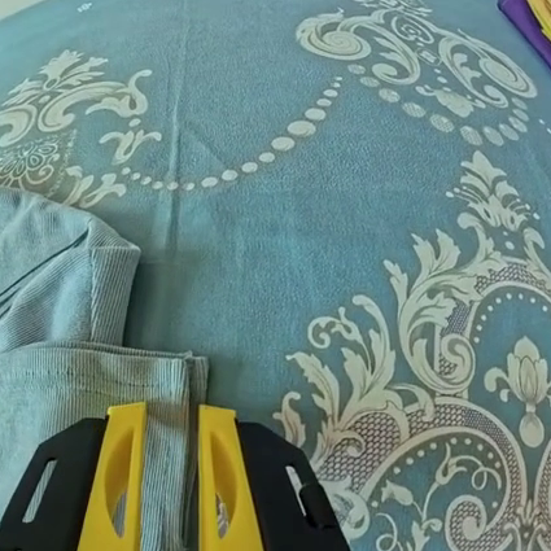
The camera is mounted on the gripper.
Q1. What's the z-distance of pixel column 21, row 434 from the camera, in m? Round it. Just the number.
A1. 0.17

Q2. In this picture, how far from the camera is pixel column 306, row 394, in m? Round it. Just the number.
A2. 0.20

Q3. Find the distance between pixel column 407, row 371 and the camera. (Unit: m) Round it. Just the number.
A3. 0.21

Q4. Distance of pixel column 113, row 284 from the lens, in m? Round it. Just the number.
A4. 0.21

Q5. What's the distance from my viewpoint to pixel column 276, row 118, in m? Round it. Just the number.
A5. 0.31

Q6. Is it pixel column 169, row 175 or pixel column 106, row 323 that's farther from the camera?
A6. pixel column 169, row 175

Q7. I'd like to know the distance between pixel column 306, row 394 and pixel column 169, row 175. (Unit: m) Round it. Just the number.
A7. 0.19

